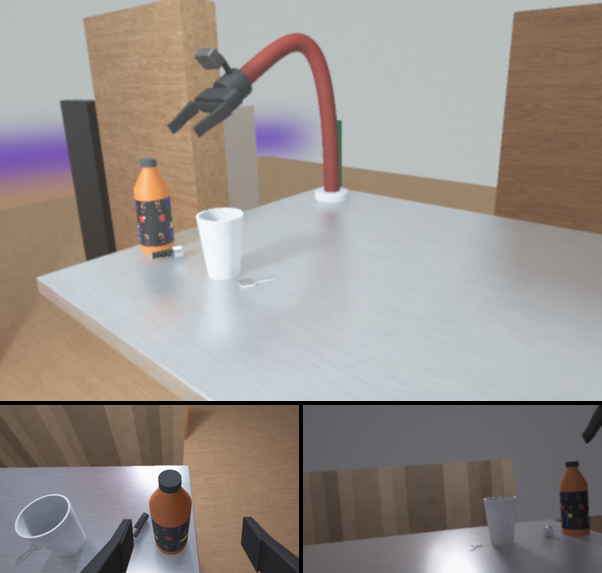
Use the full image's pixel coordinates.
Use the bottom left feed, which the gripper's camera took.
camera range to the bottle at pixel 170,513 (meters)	0.238
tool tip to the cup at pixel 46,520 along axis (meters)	0.166
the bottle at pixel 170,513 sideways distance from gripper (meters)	left: 0.013
